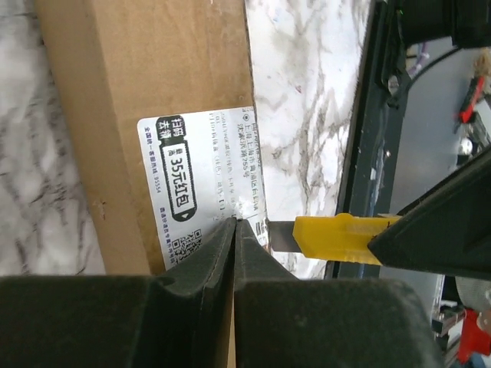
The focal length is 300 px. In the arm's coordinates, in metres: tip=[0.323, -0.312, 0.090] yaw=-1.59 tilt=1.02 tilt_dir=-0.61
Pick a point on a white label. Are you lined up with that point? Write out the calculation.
White label: pixel (202, 156)
Spot straight below the gripper: (165, 208)
Error right in the image: about -0.021 m, after correcting for the viewing angle (in raw pixels, the point is right of the landing spot)
Error up in the image: about 0.034 m
Image right, in the arm's axes = (cos(yaw), sin(yaw)) = (cos(-1.59), sin(-1.59)) = (-0.019, -1.000)
Image up, in the arm's axes = (-sin(yaw), cos(yaw)) = (1.000, -0.019)
Move = error right * image right + error up * image up = -0.021 * (-0.019, -1.000) + 0.034 * (1.000, -0.019) = (0.034, 0.020) m
New position = tip + move = (0.323, -0.312) + (0.034, 0.020) = (0.357, -0.292) m
Distance to move = sqrt(0.034^2 + 0.020^2) = 0.039 m
Lined up (within 0.02 m)? 0.039 >= 0.02, so no
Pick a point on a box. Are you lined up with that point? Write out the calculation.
Box: pixel (139, 64)
Spot straight below the gripper: (165, 208)
Error right in the image: about -0.047 m
Error up in the image: about 0.067 m
Image right, in the arm's axes = (cos(yaw), sin(yaw)) = (cos(-1.59), sin(-1.59)) = (-0.019, -1.000)
Image up, in the arm's axes = (-sin(yaw), cos(yaw)) = (1.000, -0.019)
Move = error right * image right + error up * image up = -0.047 * (-0.019, -1.000) + 0.067 * (1.000, -0.019) = (0.068, 0.046) m
New position = tip + move = (0.323, -0.312) + (0.068, 0.046) = (0.391, -0.266) m
Distance to move = sqrt(0.068^2 + 0.046^2) = 0.082 m
Lined up (within 0.02 m)? 0.082 >= 0.02, so no
